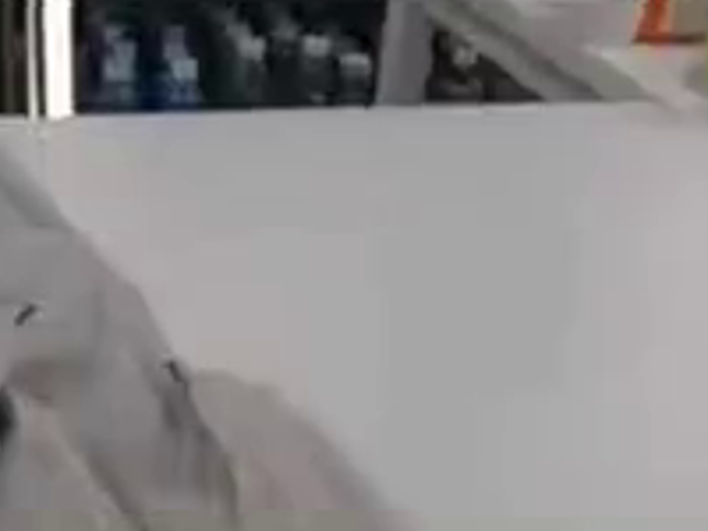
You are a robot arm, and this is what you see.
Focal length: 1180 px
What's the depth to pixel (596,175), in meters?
0.635m
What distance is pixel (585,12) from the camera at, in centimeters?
94.9cm
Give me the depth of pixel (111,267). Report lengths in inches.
18.9in
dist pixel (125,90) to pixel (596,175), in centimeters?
86.7cm
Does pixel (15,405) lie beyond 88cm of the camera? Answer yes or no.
no
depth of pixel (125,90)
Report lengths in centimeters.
139.1cm
